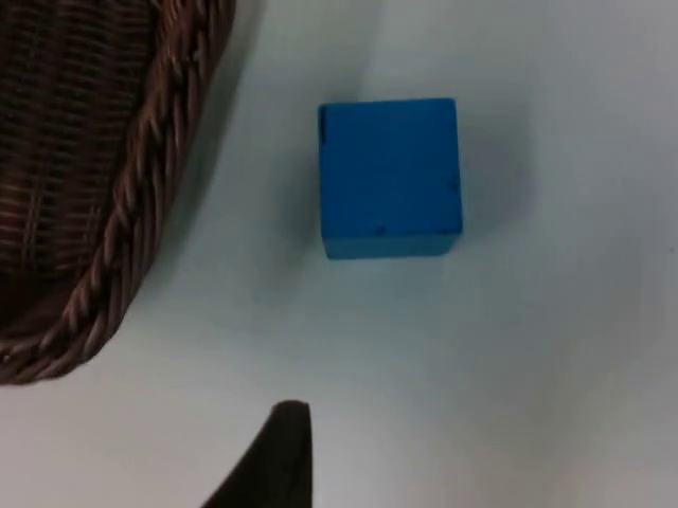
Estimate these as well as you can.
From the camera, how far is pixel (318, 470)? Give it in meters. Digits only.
0.260
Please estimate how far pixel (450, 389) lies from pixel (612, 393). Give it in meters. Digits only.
0.064
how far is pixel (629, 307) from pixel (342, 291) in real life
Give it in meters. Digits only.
0.118
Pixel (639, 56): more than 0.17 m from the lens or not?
Yep.
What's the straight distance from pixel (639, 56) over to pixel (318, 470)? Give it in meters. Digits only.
0.224
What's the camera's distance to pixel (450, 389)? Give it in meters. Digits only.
0.263
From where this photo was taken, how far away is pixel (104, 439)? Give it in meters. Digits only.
0.264
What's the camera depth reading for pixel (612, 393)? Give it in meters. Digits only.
0.261
